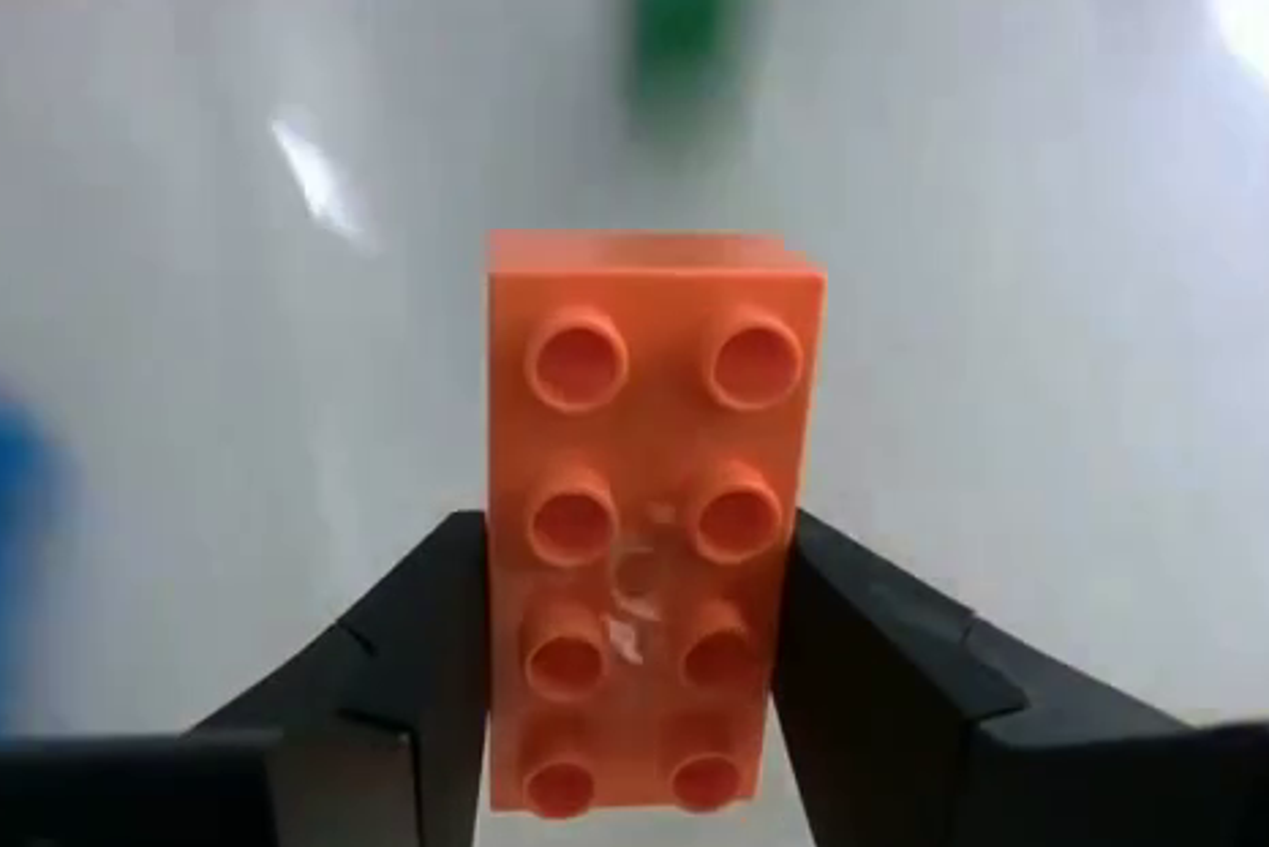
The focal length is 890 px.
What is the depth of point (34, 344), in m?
0.233
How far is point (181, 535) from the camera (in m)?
0.216
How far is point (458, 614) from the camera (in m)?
0.080
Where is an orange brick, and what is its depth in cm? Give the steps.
Pixel: (644, 513)
Opposite edges: (485, 523), (796, 527)
Size in the image = √((796 − 485)² + (527 − 523)²) = 311 px
True size ≈ 3.0 cm
Depth = focal length × true size ÷ size in the image = 890 × 3.0 ÷ 311 = 8.6 cm
